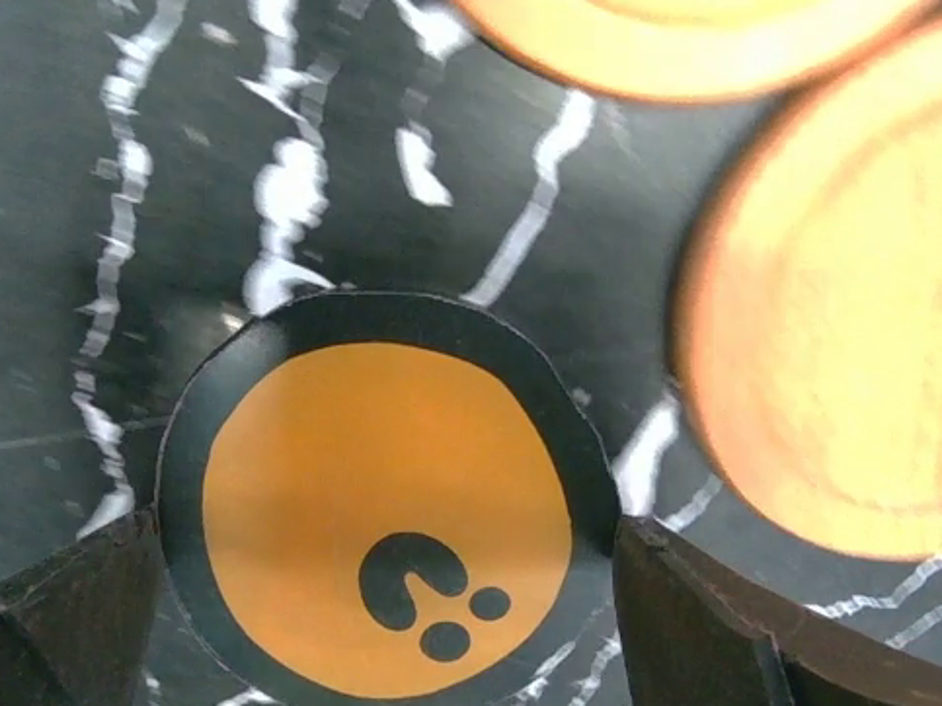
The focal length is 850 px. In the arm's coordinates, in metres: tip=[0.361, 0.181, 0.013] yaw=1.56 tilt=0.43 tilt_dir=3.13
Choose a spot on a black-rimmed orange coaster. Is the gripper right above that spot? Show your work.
Black-rimmed orange coaster: at (387, 513)
Spot straight below the gripper: (383, 533)
Error right in the image ≈ 0.001 m
Error up in the image ≈ 0.004 m
Image right, in the arm's axes = (cos(yaw), sin(yaw)) = (cos(1.56), sin(1.56)) = (0.011, 1.000)
Image up, in the arm's axes = (-sin(yaw), cos(yaw)) = (-1.000, 0.011)
Move = error right * image right + error up * image up = 0.001 * (0.011, 1.000) + 0.004 * (-1.000, 0.011) = (-0.004, 0.001) m
Target = tip + move = (0.361, 0.181) + (-0.004, 0.001) = (0.357, 0.182) m
Distance to move = sqrt((-0.004)^2 + 0.001^2) = 0.004 m
Lined up (within 0.02 m)? 0.004 < 0.02, so yes
